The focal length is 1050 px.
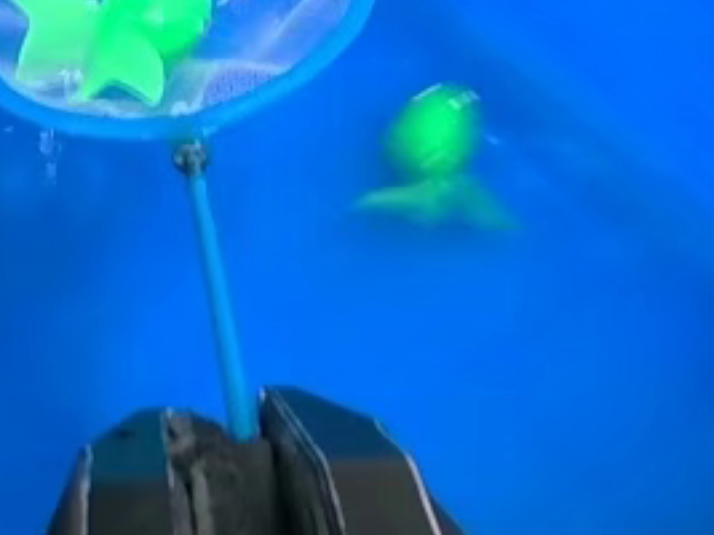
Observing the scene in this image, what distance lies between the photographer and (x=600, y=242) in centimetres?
24.1

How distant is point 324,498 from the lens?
7.0 centimetres

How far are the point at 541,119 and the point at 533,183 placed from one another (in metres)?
0.018

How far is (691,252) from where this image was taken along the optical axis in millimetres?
241

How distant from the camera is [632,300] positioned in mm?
235

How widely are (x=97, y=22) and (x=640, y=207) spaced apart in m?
0.127

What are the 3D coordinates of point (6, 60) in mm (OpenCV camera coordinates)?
(-63, -38, 183)

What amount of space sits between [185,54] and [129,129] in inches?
0.68

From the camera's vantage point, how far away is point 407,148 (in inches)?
9.60

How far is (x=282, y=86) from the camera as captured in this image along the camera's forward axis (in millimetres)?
176

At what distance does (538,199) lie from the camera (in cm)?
24.4

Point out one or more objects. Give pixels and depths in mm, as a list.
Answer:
- green fish (102, 22): 186 mm

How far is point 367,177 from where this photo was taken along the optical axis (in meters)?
0.242

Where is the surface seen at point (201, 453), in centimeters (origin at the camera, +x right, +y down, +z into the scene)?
(-1.2, 1.4, 7.8)
